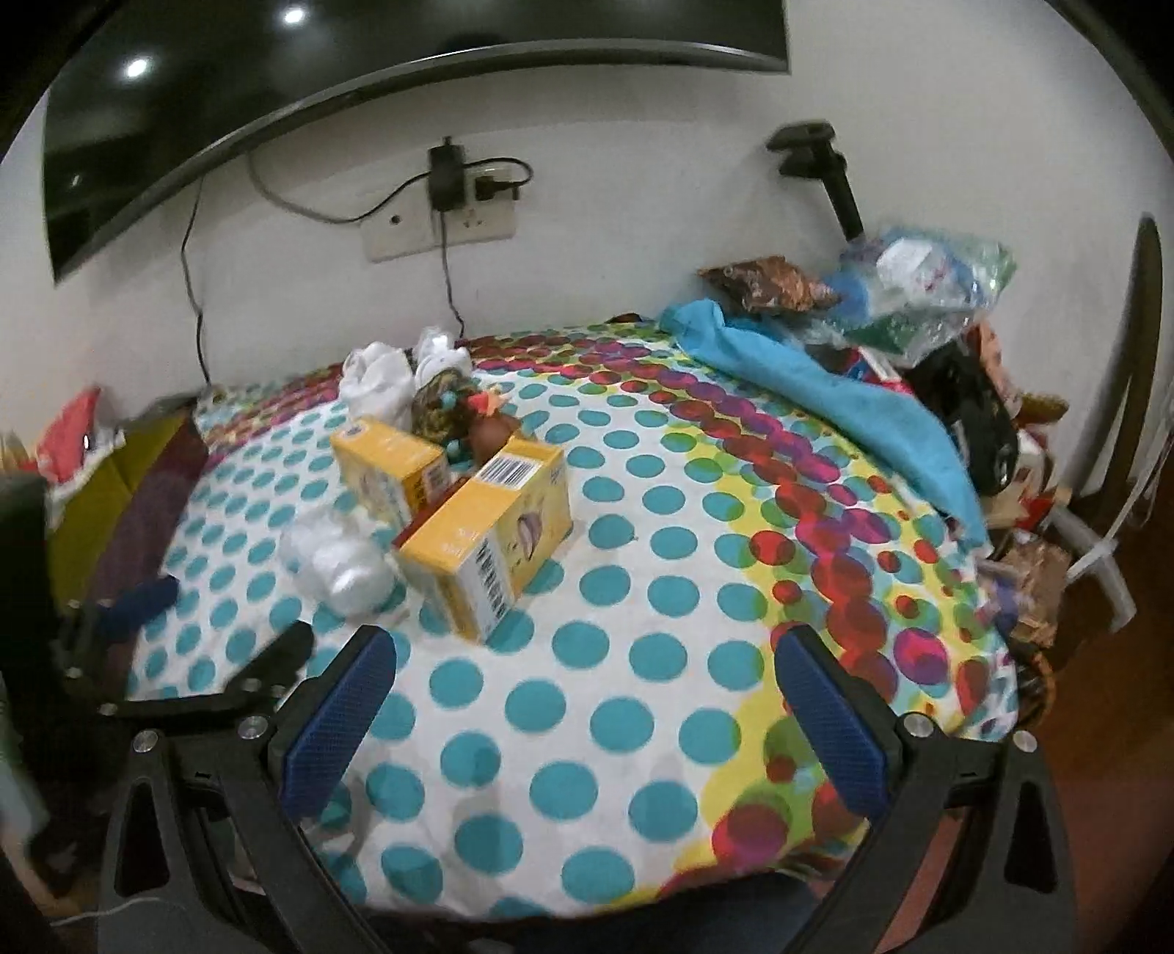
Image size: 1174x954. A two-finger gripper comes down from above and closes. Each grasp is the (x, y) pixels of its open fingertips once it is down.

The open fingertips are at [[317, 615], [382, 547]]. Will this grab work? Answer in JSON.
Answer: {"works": true}

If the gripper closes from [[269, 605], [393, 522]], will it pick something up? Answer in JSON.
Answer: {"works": false, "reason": "blocked"}

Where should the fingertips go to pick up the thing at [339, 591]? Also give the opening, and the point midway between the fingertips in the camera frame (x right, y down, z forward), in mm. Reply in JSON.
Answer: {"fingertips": [[304, 616], [385, 541]], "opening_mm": 62, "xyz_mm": [-126, 41, 210]}

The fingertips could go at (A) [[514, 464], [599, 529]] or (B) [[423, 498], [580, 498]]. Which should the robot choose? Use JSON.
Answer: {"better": "A", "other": "blocked"}

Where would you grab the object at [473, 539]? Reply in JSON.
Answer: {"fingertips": [[387, 565], [519, 632]]}

